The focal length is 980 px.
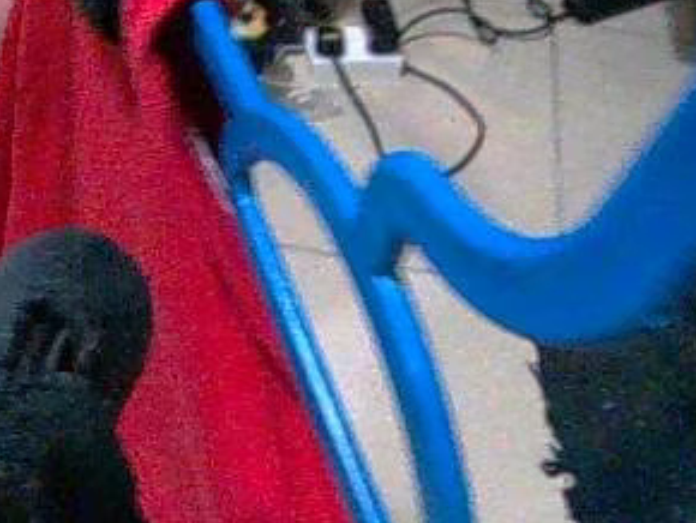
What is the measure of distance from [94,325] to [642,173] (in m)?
0.047

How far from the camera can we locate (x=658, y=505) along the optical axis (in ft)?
0.249

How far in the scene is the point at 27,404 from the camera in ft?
0.231

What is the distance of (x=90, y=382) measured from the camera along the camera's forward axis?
0.258ft

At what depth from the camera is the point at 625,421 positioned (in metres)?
0.080

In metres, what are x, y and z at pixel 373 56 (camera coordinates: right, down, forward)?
(0.035, -0.290, 1.346)

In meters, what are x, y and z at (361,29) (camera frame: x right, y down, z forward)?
(0.019, -0.333, 1.366)

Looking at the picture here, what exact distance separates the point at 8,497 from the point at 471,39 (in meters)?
1.430

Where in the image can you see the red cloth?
[188, 397]

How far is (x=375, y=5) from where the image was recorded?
4.482ft

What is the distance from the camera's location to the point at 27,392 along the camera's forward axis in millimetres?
71

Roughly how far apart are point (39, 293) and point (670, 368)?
5.1 centimetres

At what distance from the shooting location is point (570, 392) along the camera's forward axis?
87 millimetres

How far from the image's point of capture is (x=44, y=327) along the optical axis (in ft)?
0.255
